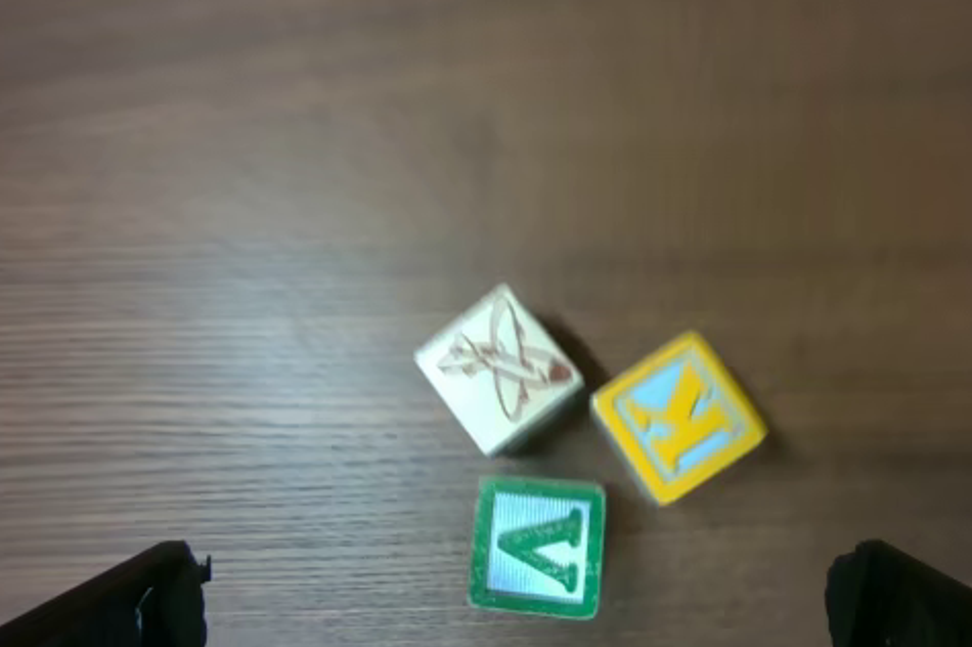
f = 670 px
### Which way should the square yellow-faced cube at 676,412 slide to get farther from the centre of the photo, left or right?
Right.

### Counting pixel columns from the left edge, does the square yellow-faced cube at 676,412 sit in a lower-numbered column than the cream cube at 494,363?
No.

